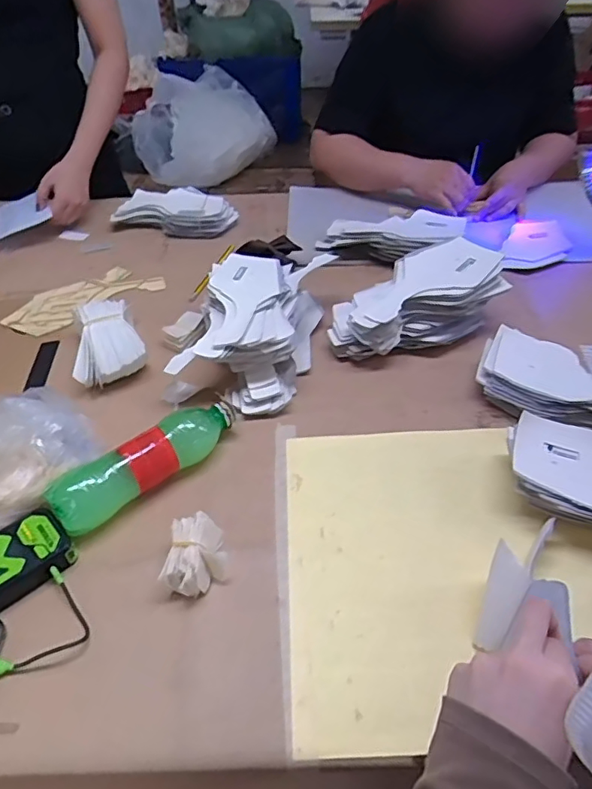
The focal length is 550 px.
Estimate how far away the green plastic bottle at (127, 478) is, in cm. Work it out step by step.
Edge pixels: (55, 517), (230, 405)
True size ≈ 21.6 cm
Apparent size = √((230 - 55)² + (517 - 405)²) = 208 px
Depth = focal length · true size / apparent size = 550 · 21.6 / 208 = 57.1 cm
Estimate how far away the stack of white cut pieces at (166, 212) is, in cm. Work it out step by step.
Edge pixels: (121, 204), (238, 219)
True size ≈ 22.1 cm
Apparent size = √((238 - 121)² + (219 - 204)²) = 118 px
Depth = focal length · true size / apparent size = 550 · 22.1 / 118 = 103.0 cm
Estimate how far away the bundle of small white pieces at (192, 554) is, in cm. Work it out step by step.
Edge pixels: (196, 512), (196, 598)
True size ≈ 7.9 cm
Apparent size = 598 - 512 = 86 px
Depth = focal length · true size / apparent size = 550 · 7.9 / 86 = 50.5 cm
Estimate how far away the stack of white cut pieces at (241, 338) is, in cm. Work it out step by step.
Edge pixels: (322, 253), (244, 415)
True size ≈ 23.8 cm
Apparent size = √((322 - 244)² + (415 - 253)²) = 180 px
Depth = focal length · true size / apparent size = 550 · 23.8 / 180 = 72.7 cm
